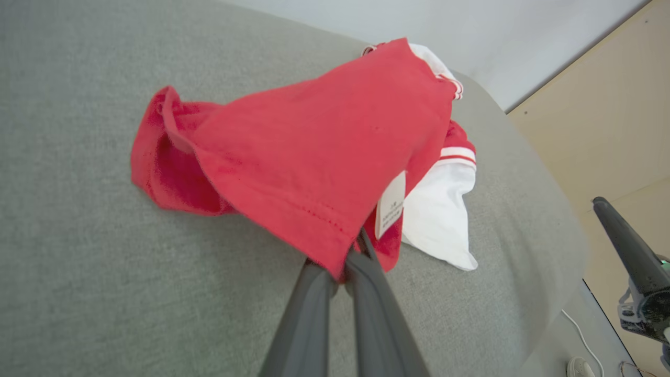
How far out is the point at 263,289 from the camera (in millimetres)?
132

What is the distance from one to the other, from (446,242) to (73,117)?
10.45 inches

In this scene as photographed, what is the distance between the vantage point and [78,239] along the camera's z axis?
11.1cm

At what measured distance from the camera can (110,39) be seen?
17.9cm

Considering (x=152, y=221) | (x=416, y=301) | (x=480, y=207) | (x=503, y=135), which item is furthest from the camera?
(x=503, y=135)

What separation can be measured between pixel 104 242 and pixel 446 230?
22.7cm

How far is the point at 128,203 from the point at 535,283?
344 millimetres

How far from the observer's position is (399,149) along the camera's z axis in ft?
0.424

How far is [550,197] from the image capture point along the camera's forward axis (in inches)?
15.67

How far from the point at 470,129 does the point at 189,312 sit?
389 mm

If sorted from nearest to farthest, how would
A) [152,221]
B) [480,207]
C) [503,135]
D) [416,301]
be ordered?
[152,221], [416,301], [480,207], [503,135]

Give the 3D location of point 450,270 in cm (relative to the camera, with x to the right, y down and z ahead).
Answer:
(9.2, 6.9, 20.0)

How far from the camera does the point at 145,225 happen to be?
125 millimetres

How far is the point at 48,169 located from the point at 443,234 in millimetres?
255

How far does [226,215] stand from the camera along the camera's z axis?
14.3cm

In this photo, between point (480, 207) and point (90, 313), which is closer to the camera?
point (90, 313)

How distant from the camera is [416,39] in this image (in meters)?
0.656

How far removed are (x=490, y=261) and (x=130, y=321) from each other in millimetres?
259

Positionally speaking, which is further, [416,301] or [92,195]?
[416,301]

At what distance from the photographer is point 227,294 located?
125 millimetres

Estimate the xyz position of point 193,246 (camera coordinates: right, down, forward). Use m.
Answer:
(-0.071, 0.033, 0.129)

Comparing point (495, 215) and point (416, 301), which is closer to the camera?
point (416, 301)

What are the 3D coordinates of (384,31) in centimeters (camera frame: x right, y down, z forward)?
(12.1, -36.0, 60.2)
